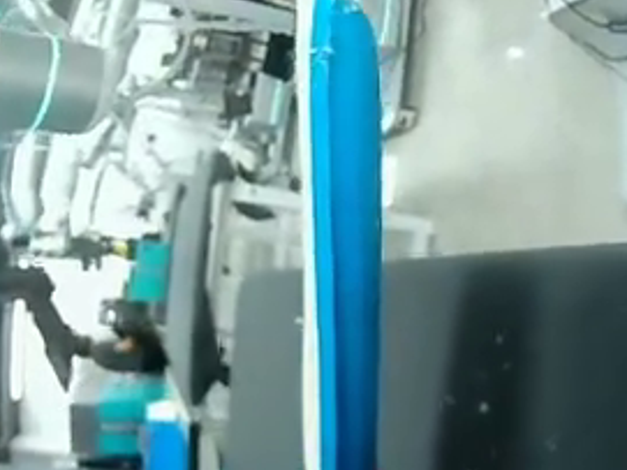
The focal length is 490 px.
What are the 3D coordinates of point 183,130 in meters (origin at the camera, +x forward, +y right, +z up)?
(4.745, -1.301, 1.070)

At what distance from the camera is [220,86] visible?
13.064 ft

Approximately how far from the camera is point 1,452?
473.2 centimetres

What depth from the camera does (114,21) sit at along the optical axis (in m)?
1.570

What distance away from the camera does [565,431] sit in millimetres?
155

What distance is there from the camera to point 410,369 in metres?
0.265

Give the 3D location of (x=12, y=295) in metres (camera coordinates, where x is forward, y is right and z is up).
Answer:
(0.329, -0.236, -0.038)

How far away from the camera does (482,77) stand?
1434mm

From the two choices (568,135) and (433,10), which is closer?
(568,135)

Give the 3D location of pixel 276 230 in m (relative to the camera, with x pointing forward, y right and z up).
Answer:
(1.463, -0.110, 0.015)

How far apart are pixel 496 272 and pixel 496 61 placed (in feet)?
4.511

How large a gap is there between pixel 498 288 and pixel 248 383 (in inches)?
18.11

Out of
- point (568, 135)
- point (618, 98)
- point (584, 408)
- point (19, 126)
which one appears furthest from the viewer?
point (568, 135)

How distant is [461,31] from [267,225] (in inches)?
37.94

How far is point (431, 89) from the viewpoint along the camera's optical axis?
1714mm

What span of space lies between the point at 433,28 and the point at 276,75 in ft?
2.879

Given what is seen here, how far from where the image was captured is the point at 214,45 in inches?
150.30

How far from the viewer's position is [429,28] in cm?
178.7

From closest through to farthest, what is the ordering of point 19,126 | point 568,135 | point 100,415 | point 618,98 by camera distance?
point 19,126 < point 618,98 < point 568,135 < point 100,415

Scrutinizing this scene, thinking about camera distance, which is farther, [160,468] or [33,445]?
[33,445]

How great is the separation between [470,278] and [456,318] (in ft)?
0.070

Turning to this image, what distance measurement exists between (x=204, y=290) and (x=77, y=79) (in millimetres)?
887

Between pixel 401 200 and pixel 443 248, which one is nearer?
pixel 443 248
